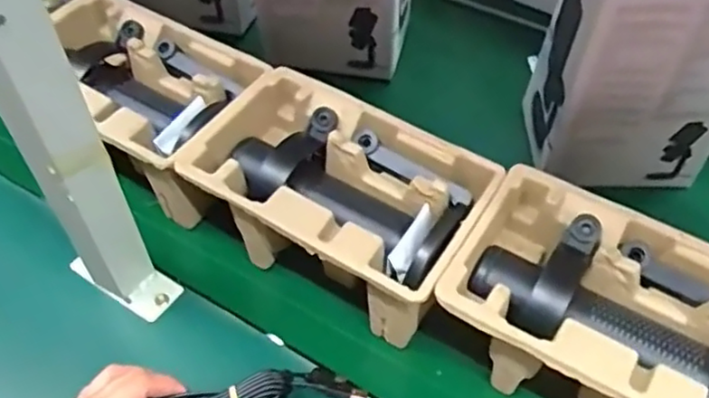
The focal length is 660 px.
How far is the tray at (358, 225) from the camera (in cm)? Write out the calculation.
Opposite edges: (205, 125), (450, 262)
True size ≈ 23.5 cm
Apparent size = √((450 − 205)² + (262 − 125)²) = 281 px
Distance = focal length × true size / apparent size = 660 × 23.5 / 281 = 55.2 cm
